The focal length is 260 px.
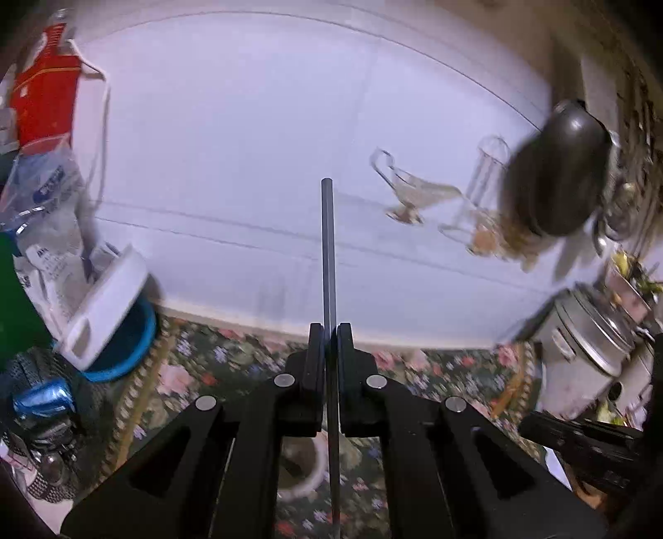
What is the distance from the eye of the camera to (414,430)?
5.7cm

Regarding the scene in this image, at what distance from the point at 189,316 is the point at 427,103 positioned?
0.450 meters

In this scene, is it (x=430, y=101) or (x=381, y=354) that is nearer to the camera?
(x=430, y=101)

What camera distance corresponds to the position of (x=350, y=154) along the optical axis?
266mm

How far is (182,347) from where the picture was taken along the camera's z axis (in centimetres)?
33.7

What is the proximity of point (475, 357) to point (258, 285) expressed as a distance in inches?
16.17

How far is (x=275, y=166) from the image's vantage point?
0.879 feet

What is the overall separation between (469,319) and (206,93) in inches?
21.45

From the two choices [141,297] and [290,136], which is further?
[141,297]

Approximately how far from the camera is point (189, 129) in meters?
0.230

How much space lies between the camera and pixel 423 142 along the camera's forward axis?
0.260m

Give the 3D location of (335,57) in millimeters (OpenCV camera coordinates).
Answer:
(3, -223, 203)

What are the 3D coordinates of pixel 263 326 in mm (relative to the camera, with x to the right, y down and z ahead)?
(-108, 92, 383)

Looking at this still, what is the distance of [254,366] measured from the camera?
1.173 ft

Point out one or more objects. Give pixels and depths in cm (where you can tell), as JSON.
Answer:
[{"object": "glass gravy boat", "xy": [410, 191]}, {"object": "blue bowl", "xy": [137, 344]}, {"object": "white ceramic cup", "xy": [304, 468], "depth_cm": 22.6}, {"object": "thin dark grey stick", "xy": [327, 248]}, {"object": "white wall", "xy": [248, 145], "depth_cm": 25.1}, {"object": "metal canister", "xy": [588, 348]}]

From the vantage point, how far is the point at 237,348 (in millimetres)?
375

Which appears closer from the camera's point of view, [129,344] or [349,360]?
[349,360]

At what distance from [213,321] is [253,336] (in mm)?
68
